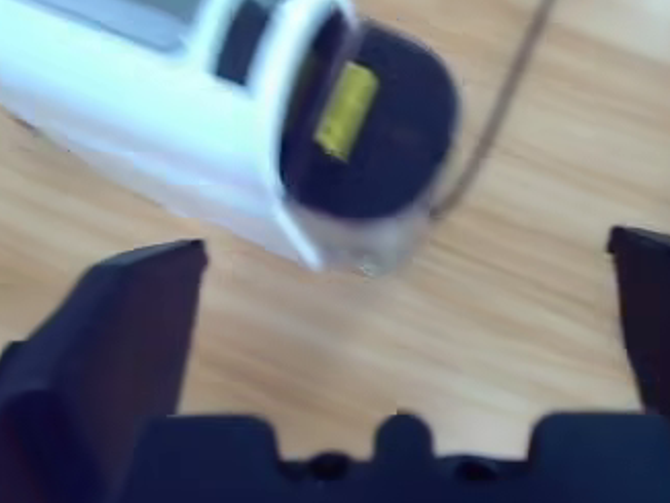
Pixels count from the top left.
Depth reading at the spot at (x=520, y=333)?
approximately 0.439m
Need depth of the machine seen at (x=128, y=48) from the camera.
approximately 0.273m
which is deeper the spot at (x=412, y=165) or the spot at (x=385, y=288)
the spot at (x=385, y=288)
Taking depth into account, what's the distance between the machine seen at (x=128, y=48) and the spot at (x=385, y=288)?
approximately 0.248m
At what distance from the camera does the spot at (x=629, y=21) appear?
approximately 0.483m
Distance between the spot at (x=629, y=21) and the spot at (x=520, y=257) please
approximately 0.221m
